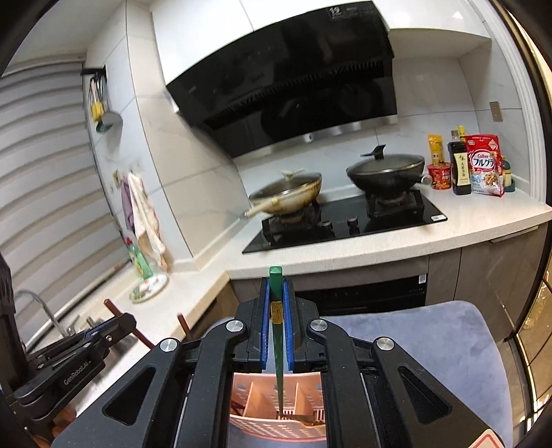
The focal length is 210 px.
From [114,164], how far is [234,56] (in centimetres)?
69.7

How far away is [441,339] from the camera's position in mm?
281

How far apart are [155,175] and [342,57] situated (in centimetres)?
80.2

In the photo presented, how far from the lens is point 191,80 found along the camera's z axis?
656mm

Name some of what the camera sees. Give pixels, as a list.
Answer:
- green chopstick [276, 276]

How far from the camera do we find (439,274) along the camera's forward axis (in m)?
0.521

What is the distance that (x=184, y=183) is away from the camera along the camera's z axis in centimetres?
80.1

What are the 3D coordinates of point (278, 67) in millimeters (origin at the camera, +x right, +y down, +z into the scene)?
(6, -597, 607)

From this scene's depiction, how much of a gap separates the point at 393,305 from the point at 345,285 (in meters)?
0.194

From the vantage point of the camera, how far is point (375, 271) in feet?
1.907

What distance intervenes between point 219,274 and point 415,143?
3.562 feet

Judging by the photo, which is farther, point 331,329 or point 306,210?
point 306,210

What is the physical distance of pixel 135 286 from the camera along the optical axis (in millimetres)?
845

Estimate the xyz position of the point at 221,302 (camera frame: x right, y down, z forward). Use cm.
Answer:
(-19.3, 24.4, 69.7)

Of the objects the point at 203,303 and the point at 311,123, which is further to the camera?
the point at 311,123

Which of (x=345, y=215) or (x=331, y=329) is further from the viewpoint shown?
(x=345, y=215)

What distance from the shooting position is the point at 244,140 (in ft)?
3.302

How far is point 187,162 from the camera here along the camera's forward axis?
0.834 meters
